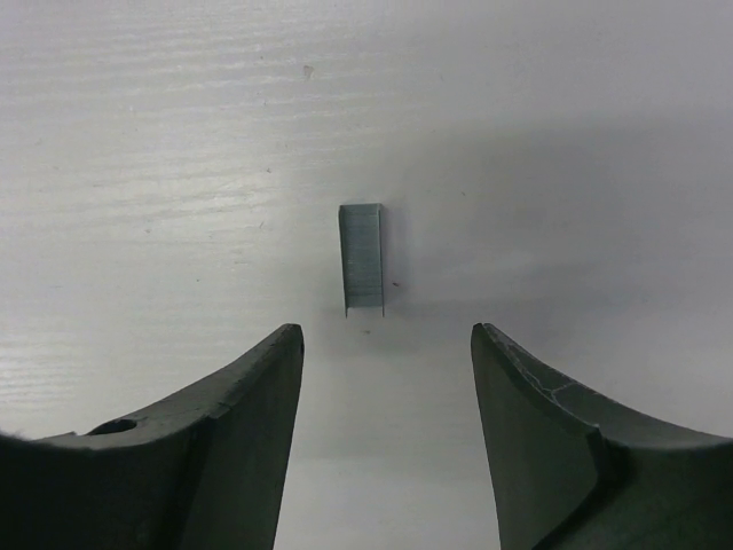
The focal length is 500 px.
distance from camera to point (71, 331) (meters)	0.177
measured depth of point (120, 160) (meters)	0.152
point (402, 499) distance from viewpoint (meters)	0.206
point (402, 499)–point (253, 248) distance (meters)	0.123
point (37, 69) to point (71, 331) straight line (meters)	0.085
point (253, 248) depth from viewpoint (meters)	0.162
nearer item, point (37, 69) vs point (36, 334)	point (37, 69)
